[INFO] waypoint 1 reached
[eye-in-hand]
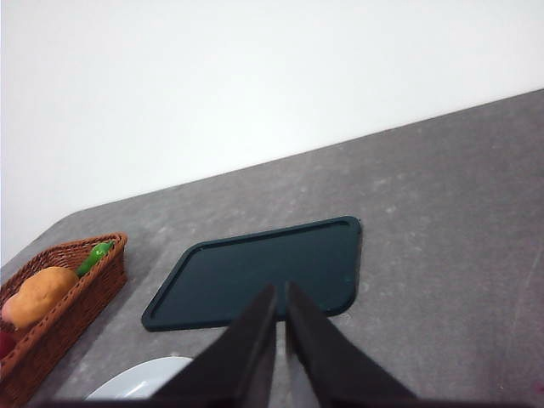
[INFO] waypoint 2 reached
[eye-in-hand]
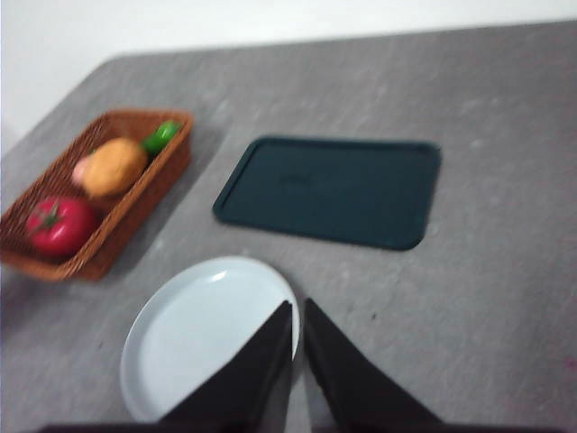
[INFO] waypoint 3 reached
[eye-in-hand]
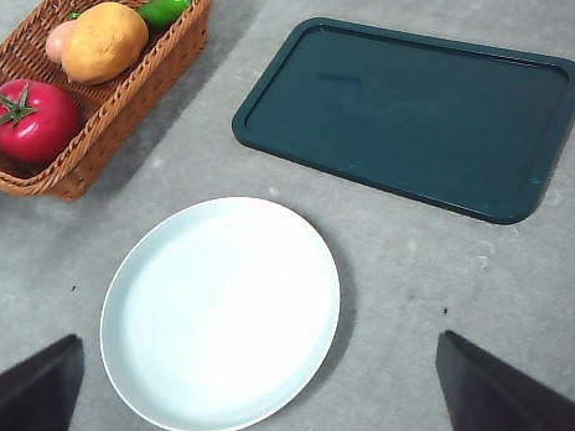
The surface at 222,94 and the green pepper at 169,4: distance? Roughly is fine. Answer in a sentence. I'd say 0.10 m.
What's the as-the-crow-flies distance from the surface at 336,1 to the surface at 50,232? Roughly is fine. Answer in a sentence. I'd say 0.37 m.
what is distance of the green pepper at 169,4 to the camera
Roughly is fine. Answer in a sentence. Its depth is about 0.54 m.
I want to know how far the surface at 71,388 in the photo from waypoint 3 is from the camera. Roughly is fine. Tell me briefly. Close to 0.11 m.
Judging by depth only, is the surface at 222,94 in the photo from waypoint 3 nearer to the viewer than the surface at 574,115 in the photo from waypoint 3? no
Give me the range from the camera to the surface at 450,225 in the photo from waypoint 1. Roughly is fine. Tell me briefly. Looks like 0.43 m.
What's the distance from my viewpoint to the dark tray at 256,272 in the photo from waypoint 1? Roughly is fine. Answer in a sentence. The depth is 0.47 m.
